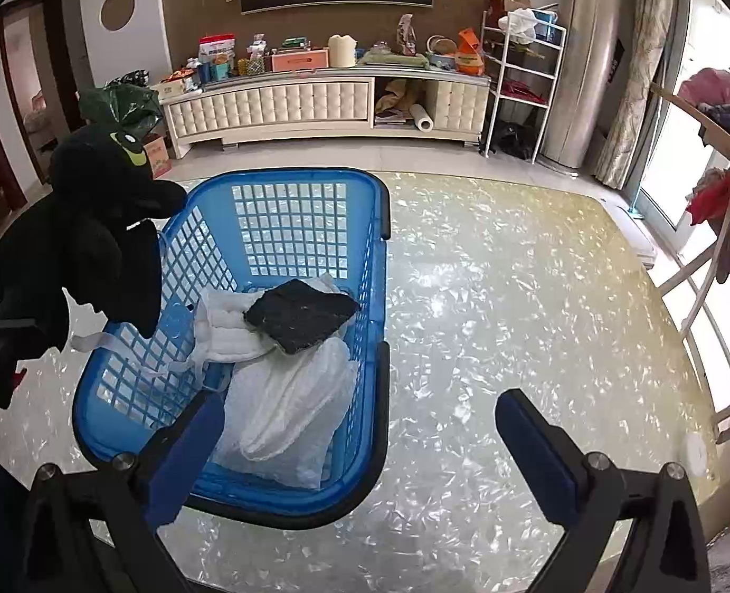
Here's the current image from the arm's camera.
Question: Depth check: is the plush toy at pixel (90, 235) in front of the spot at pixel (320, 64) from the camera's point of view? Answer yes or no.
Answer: Yes

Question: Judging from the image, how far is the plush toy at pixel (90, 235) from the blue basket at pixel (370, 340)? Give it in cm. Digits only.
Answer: 13.7

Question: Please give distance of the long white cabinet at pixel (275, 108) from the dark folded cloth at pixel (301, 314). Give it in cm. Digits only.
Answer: 150.0

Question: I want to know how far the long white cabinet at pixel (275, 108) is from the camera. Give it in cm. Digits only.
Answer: 136.7

